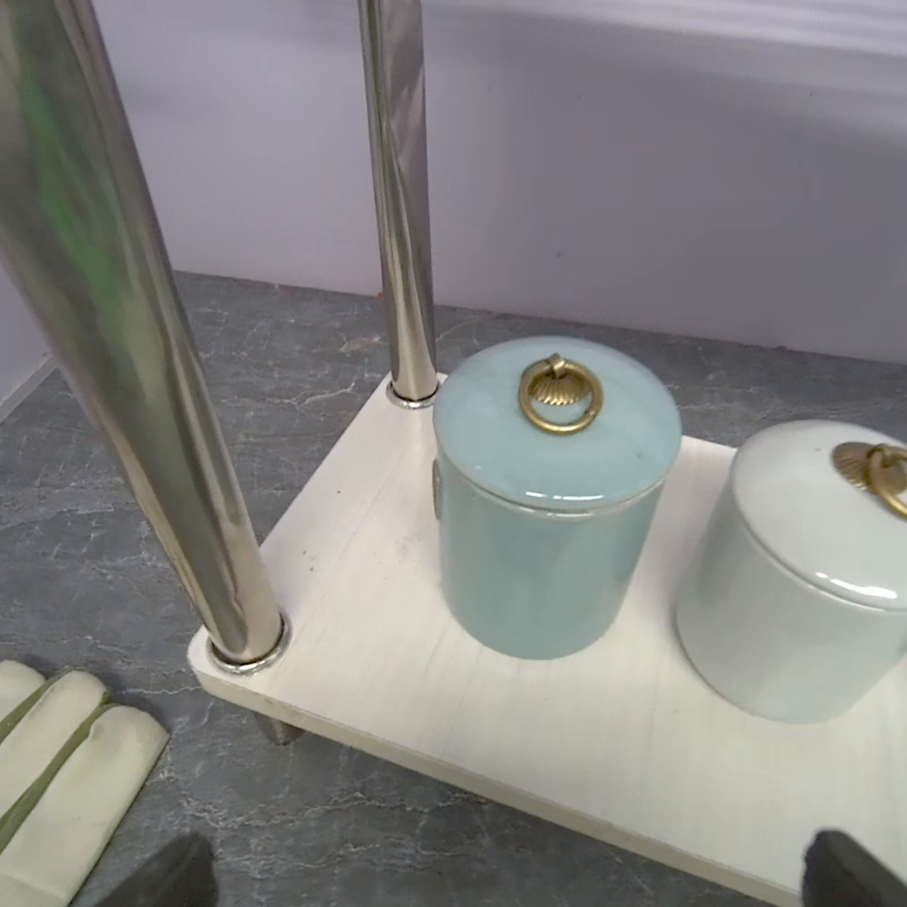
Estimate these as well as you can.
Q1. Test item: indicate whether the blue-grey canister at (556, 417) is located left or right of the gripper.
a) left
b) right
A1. b

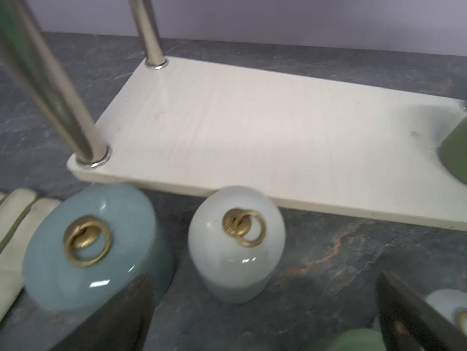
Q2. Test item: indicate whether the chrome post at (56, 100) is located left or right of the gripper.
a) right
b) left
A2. b

